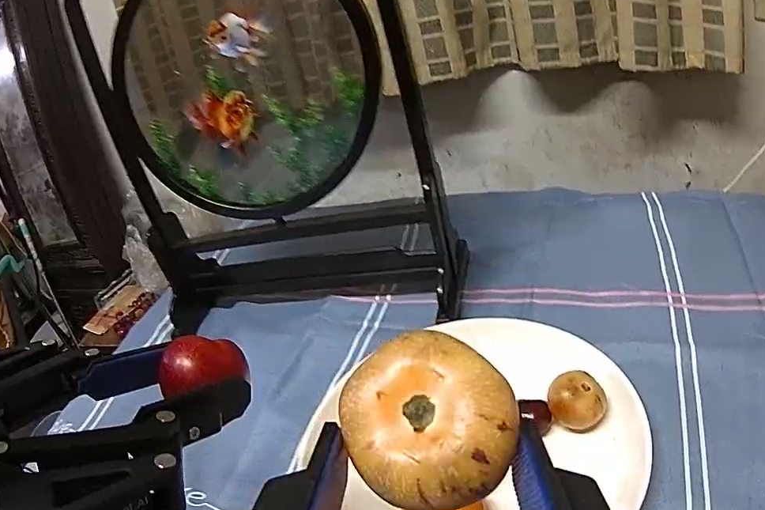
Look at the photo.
Counting pixel columns from the left edge, does the red fruit at 195,360 sit in a higher-numbered column than the tan round fruit at 428,414?
Options: yes | no
-> no
Want the blue cloth at 762,357 closer to the image centre? Push it from which side, left or right?
Options: right | left
-> right
Of the statements the red fruit at 195,360 is nearer or the tan round fruit at 428,414 is nearer, regarding closeness to the lens, which one is an error?
Options: the red fruit is nearer | the tan round fruit is nearer
-> the red fruit is nearer
Ignoring the half of the frame that the part of the blue cloth at 762,357 is in, which half remains to look at, right or left?
Options: left | right
-> left
